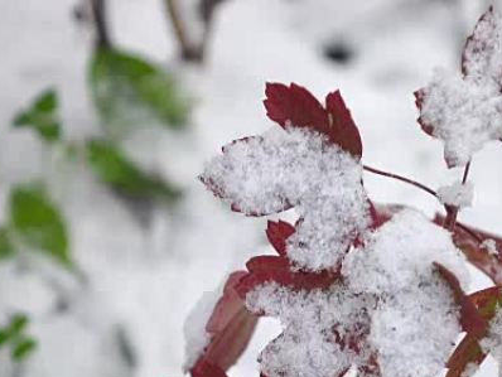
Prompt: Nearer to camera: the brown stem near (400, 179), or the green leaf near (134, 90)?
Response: The brown stem

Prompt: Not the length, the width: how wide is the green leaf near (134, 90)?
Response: 0.03 metres

